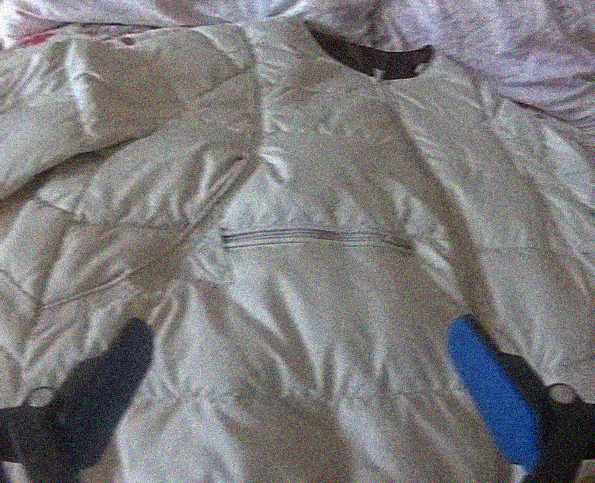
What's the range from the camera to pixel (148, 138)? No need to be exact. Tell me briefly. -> Around 24 centimetres.
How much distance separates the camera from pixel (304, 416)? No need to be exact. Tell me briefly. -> Approximately 15 centimetres.
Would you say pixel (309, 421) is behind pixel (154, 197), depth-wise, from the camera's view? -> No.
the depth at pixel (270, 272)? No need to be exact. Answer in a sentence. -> It's 19 centimetres away.
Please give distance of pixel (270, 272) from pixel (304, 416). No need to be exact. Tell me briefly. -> Roughly 8 centimetres.
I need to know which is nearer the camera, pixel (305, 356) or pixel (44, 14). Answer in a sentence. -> Pixel (305, 356) sits closer.
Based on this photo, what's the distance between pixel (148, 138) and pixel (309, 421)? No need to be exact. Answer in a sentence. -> That's roughly 21 centimetres.
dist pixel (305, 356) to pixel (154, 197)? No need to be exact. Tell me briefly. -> approx 13 centimetres
